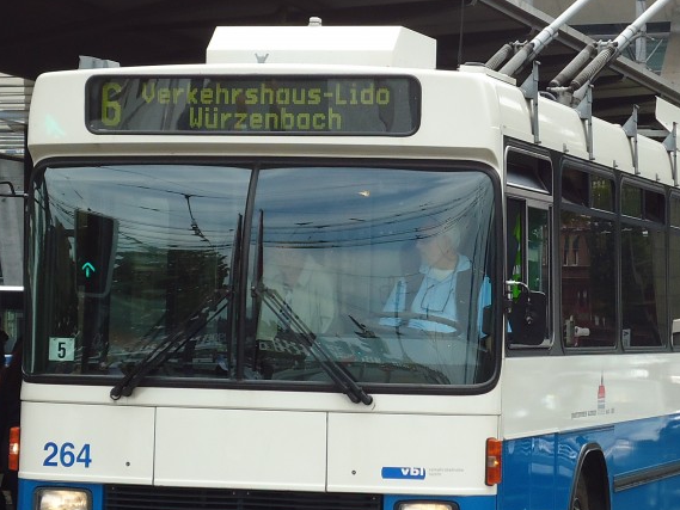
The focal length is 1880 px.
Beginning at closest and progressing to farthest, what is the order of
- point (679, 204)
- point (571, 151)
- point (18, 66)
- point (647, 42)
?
point (571, 151), point (679, 204), point (18, 66), point (647, 42)

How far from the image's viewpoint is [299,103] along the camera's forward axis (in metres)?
9.09

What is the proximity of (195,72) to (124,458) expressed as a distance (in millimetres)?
1908

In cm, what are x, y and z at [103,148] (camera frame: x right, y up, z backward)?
(-116, 52, -933)

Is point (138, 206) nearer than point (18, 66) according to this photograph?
Yes

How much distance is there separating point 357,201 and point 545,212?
52.7 inches

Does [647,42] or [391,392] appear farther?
[647,42]

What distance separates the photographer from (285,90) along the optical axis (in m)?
9.13

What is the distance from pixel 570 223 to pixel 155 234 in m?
2.48

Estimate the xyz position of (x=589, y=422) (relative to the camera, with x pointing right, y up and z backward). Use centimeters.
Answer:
(140, -94, -1048)

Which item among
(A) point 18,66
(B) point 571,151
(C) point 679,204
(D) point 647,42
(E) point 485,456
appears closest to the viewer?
(E) point 485,456

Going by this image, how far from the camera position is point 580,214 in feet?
34.6

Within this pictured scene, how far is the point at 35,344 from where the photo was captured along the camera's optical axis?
935cm

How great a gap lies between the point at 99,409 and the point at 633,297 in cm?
396

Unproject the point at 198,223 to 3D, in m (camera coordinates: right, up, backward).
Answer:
(-0.68, 0.15, -9.09)

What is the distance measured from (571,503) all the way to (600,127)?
241 cm

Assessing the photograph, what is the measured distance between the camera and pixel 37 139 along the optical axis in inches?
369

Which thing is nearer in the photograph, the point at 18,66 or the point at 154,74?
the point at 154,74

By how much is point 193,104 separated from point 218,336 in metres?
1.16

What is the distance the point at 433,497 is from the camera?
8702 millimetres

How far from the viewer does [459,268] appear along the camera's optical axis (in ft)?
29.0

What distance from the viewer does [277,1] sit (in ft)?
53.8

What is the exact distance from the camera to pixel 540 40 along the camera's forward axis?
13.6 m
